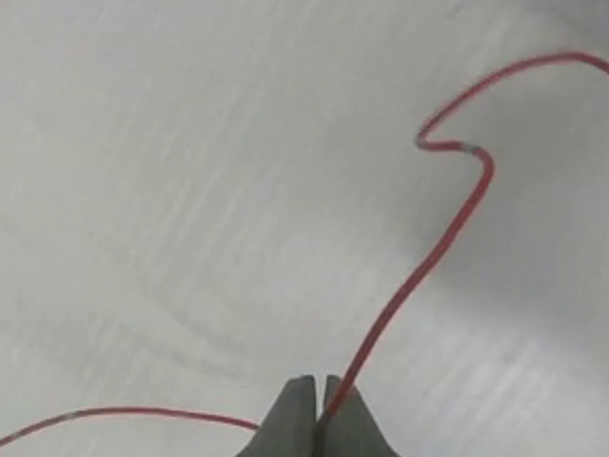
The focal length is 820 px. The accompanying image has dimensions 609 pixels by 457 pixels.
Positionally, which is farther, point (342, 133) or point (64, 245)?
point (64, 245)

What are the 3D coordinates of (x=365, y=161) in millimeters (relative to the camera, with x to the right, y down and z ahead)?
(14, -15, 187)

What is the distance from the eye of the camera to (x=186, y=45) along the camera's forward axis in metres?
0.20

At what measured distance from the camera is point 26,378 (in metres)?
0.23

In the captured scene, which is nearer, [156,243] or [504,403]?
[504,403]

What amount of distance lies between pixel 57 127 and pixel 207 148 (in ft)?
0.14

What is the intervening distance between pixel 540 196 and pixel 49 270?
0.420 ft

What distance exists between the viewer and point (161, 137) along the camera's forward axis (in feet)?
0.66

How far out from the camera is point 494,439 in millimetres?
191

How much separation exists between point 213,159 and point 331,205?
0.03 m

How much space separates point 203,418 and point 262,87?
0.09m

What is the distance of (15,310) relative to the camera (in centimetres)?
22.7

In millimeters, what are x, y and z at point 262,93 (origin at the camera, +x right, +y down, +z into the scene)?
(-10, -30, 191)

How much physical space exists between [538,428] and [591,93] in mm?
76

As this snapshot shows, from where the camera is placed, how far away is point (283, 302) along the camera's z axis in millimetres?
201

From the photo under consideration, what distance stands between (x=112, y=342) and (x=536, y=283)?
0.11 metres

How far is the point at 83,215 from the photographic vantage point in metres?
0.21

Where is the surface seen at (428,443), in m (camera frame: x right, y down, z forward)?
(0.030, 0.053, 0.196)

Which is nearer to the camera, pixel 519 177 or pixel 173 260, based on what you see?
pixel 519 177

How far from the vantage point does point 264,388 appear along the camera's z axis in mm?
208

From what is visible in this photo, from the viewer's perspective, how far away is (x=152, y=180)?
0.671 feet
